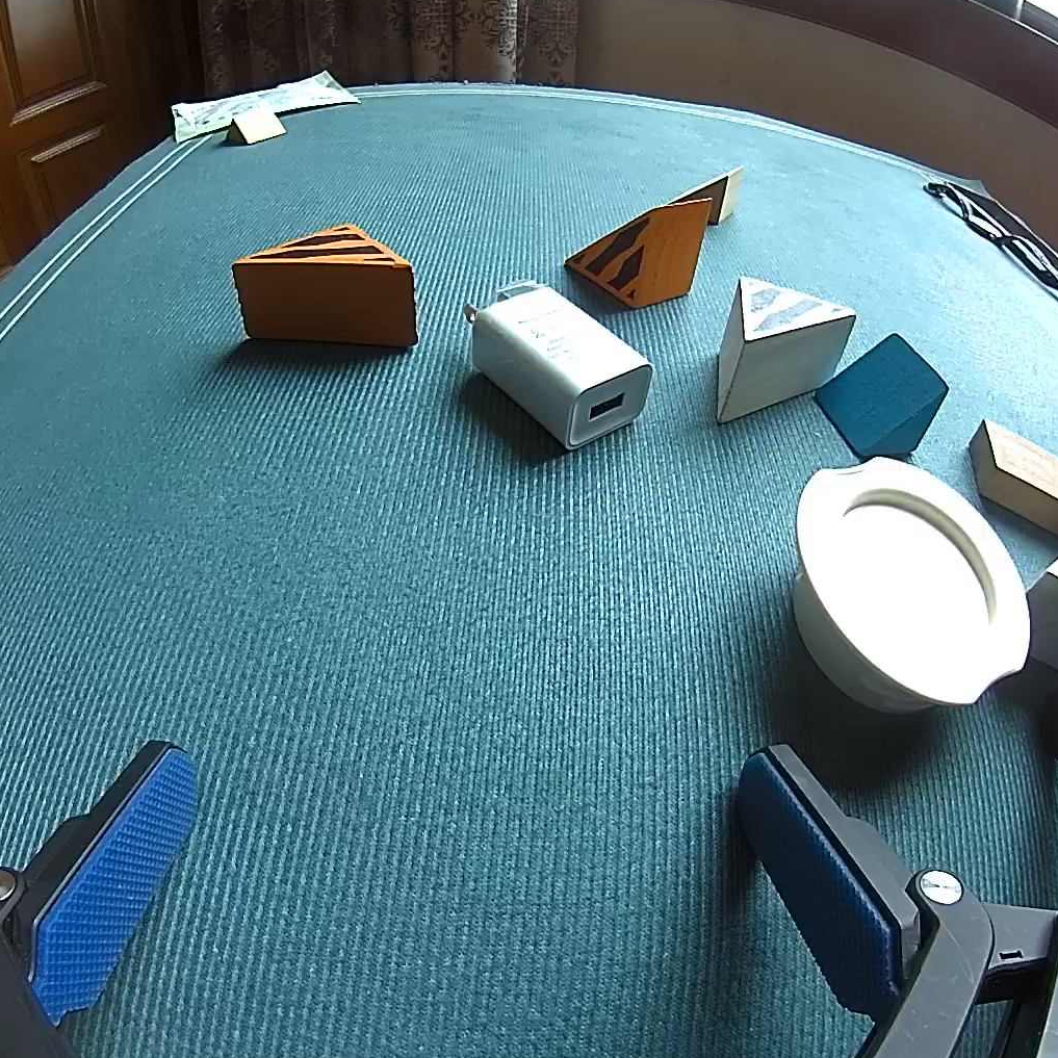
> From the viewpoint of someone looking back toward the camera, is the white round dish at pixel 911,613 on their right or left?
left
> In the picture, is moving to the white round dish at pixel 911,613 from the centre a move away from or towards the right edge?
towards
